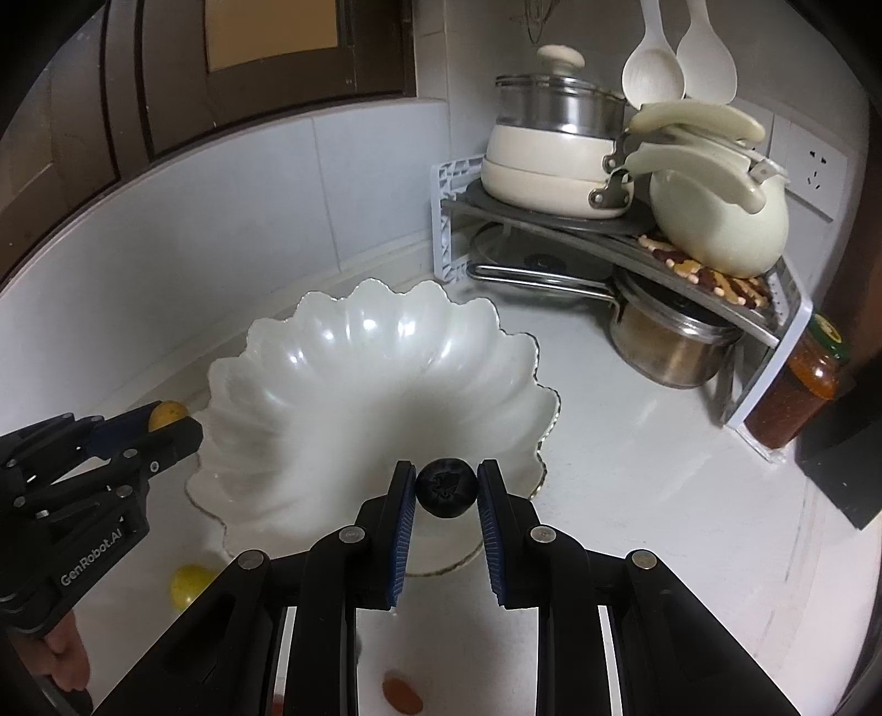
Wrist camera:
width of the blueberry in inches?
approx. 0.8 inches
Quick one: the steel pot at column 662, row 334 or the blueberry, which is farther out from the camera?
the steel pot
